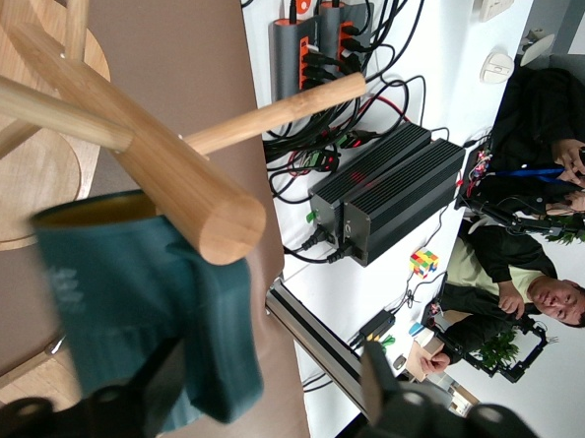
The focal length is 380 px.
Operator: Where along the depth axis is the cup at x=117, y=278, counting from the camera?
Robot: Approx. 137 millimetres
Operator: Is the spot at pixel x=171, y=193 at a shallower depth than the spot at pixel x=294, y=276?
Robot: Yes
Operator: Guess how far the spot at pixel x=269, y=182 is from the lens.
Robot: Approx. 548 millimetres
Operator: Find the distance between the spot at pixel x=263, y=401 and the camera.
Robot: Approx. 911 millimetres
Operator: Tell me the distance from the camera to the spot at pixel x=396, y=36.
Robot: Approx. 577 millimetres
